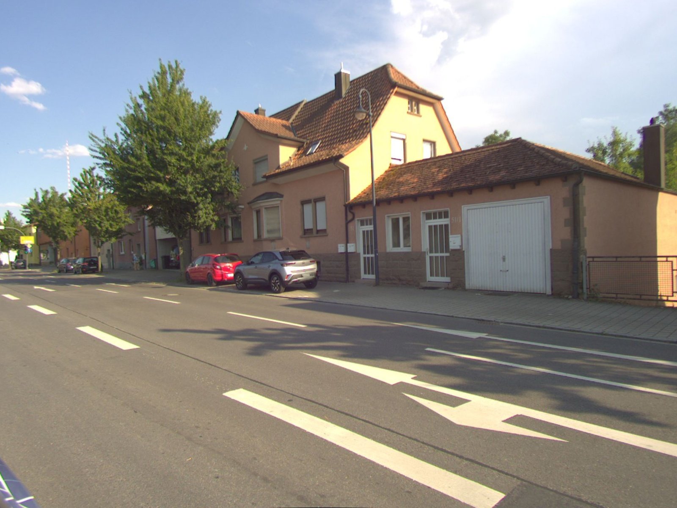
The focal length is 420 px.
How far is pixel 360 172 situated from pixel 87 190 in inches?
1077

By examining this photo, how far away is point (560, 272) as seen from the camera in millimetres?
11133

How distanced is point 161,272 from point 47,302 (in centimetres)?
1874

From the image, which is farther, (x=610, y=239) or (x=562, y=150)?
(x=562, y=150)

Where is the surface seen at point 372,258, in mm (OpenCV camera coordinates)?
(1304, 162, 16536)

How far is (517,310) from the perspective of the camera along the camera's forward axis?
9.72 metres

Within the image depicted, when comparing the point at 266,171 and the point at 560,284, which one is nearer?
the point at 560,284

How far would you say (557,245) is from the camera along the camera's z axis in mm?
11202

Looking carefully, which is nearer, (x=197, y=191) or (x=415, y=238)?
(x=415, y=238)

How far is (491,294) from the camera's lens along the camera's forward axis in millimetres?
12116

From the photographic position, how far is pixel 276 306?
466 inches

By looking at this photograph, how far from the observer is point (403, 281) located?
1500 cm

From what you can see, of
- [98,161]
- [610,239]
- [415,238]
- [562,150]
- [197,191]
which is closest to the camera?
[610,239]

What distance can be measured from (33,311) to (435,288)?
12098 mm

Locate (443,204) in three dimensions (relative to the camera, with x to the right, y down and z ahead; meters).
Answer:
(3.36, -1.55, 13.68)

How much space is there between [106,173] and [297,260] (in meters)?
14.3

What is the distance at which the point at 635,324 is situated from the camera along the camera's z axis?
7771 millimetres

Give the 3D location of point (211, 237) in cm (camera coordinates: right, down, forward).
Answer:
(-802, -103, 2634)

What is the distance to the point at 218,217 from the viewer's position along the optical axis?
25413 millimetres

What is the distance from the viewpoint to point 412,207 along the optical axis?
14597 millimetres

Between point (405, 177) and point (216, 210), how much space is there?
35.7ft

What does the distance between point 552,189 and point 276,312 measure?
7.80 meters

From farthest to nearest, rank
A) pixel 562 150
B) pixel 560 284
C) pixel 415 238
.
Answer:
pixel 562 150 → pixel 415 238 → pixel 560 284
